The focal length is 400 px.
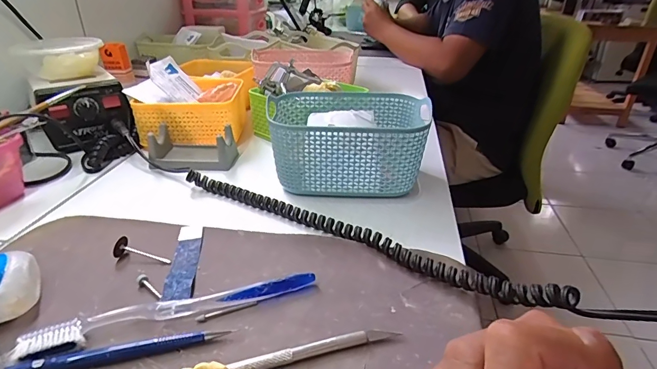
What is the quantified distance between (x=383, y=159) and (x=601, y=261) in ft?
5.25

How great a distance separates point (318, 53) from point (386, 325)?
573 mm

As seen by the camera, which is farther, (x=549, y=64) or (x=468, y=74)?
(x=549, y=64)

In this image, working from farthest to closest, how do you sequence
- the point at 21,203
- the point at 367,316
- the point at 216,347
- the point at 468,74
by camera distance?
1. the point at 468,74
2. the point at 21,203
3. the point at 367,316
4. the point at 216,347

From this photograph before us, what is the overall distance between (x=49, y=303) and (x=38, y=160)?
0.29m

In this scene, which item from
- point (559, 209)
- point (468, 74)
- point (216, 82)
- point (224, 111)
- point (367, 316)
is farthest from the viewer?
point (559, 209)

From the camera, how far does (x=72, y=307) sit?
10.95 inches

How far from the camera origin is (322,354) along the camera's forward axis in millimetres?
246

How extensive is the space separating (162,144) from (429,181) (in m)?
0.33

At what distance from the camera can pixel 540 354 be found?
0.446 ft

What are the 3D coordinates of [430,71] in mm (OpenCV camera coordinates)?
(250, -279, 970)

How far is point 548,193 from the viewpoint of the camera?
2284mm

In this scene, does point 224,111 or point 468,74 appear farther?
point 468,74

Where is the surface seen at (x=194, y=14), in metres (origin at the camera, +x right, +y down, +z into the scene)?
(-0.323, -0.412, 0.956)

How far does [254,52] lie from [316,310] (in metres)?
0.54

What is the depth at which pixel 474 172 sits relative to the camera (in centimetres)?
116.6

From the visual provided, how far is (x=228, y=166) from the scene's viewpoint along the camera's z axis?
48.1 cm

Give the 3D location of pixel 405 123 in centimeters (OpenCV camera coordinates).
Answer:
(9.3, -7.3, 47.3)

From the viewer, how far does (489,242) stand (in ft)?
5.26

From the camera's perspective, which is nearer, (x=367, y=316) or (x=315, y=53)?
(x=367, y=316)

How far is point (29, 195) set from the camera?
0.42 metres

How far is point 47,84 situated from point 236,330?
0.45 metres

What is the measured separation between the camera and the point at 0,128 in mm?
401
